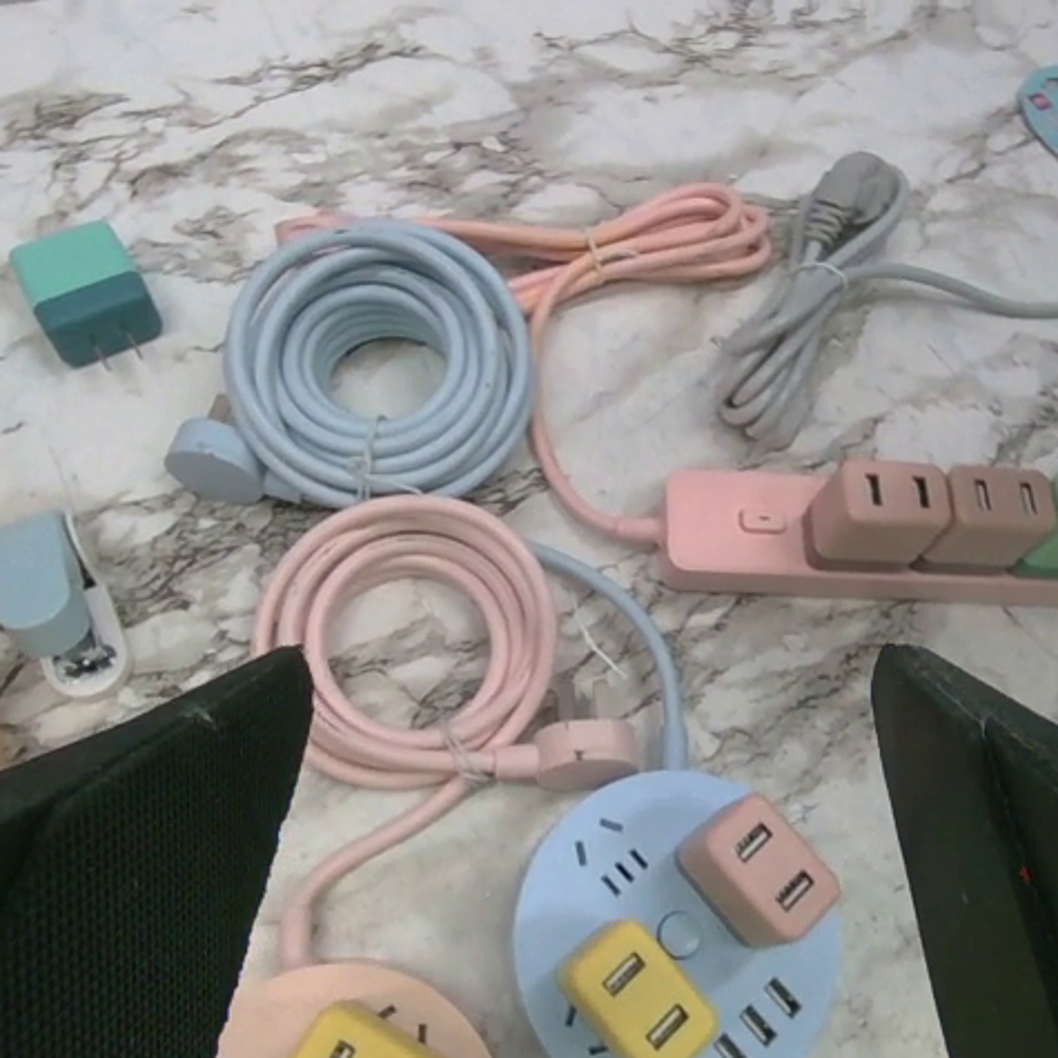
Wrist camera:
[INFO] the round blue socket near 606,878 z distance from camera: 12.4 in
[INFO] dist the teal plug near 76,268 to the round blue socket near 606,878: 12.1 in
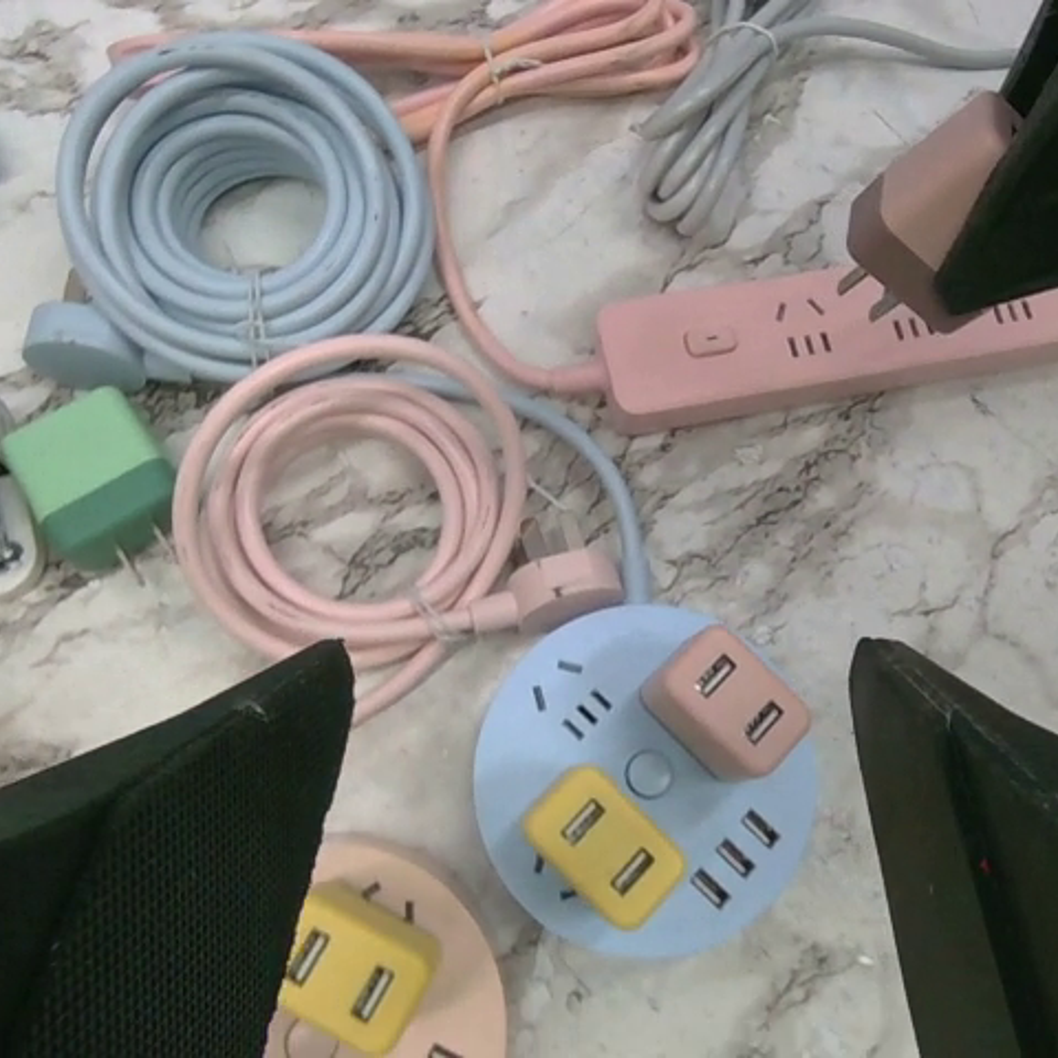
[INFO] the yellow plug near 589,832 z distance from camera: 9.7 in
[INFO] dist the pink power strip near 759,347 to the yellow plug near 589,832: 7.1 in
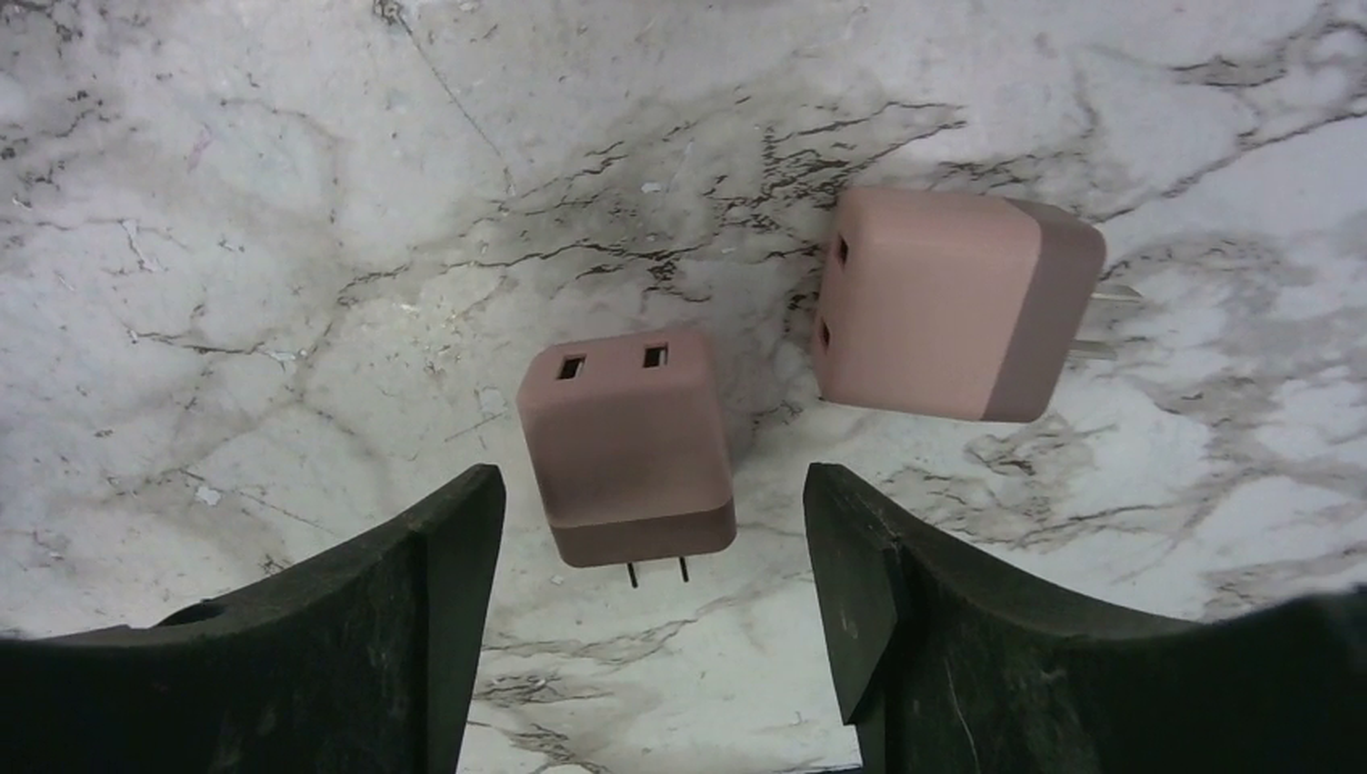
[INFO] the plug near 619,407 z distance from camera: 5.4 in
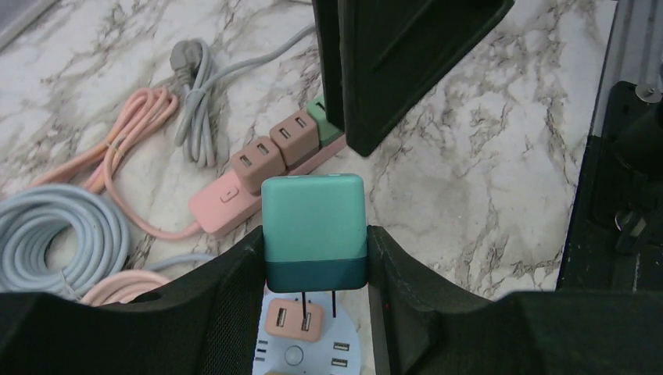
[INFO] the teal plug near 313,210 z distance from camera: 5.1 in
